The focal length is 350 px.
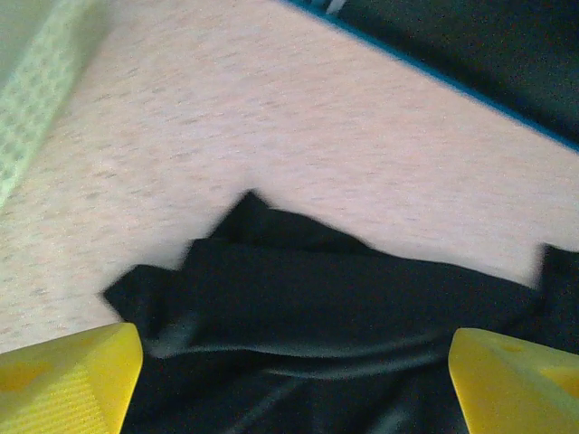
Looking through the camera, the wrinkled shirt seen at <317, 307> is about 30.2 cm away.
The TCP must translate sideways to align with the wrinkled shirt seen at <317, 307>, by 2.0 cm to the right.
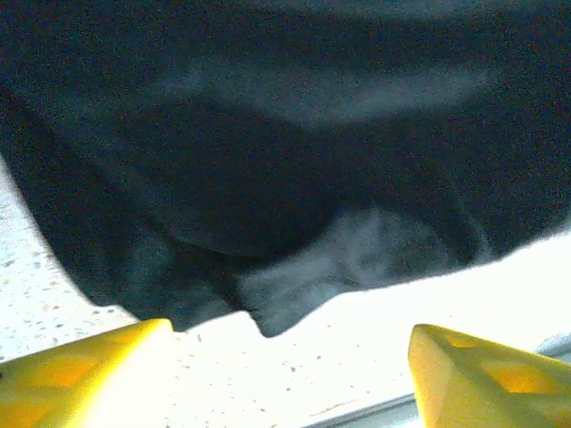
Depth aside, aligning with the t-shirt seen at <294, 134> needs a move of 0.1 cm to the right and 2.9 cm up.
